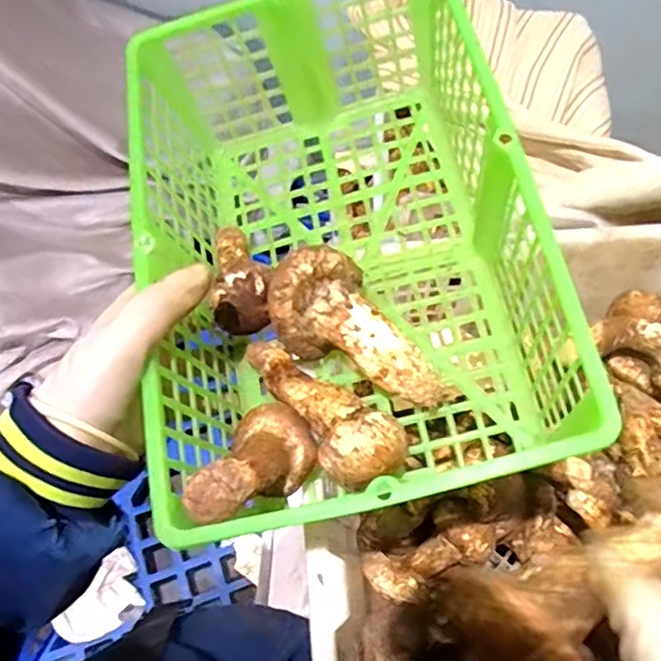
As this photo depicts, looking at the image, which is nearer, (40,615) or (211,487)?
(211,487)

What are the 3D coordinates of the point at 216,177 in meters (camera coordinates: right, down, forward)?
(-0.087, -0.118, 0.473)

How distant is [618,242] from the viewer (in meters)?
0.416

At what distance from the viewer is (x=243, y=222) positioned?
45.6 cm

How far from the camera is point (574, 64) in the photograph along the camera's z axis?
36.35 inches

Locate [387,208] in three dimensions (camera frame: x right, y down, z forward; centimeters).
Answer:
(4.3, -8.8, 42.9)

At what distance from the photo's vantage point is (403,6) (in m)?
0.413

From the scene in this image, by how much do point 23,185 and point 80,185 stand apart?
10.7 cm

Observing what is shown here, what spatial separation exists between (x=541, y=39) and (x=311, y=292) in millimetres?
821

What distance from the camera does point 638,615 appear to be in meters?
0.243

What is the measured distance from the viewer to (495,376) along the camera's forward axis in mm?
357

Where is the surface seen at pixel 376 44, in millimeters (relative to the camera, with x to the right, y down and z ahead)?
(35, -204, 433)

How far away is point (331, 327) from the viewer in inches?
13.70

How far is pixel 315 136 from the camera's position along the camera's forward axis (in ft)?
1.548

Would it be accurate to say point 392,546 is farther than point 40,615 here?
Yes

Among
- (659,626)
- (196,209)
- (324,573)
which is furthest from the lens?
(196,209)

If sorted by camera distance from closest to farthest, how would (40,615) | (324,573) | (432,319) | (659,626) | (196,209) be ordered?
(659,626) < (40,615) < (324,573) < (432,319) < (196,209)

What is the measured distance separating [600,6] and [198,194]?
0.973 metres

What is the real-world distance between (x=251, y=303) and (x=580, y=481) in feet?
0.884

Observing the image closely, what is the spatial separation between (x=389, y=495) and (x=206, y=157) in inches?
12.78

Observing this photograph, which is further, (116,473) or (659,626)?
(116,473)

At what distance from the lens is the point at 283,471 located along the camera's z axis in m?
0.323

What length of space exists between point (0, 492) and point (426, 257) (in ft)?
0.928
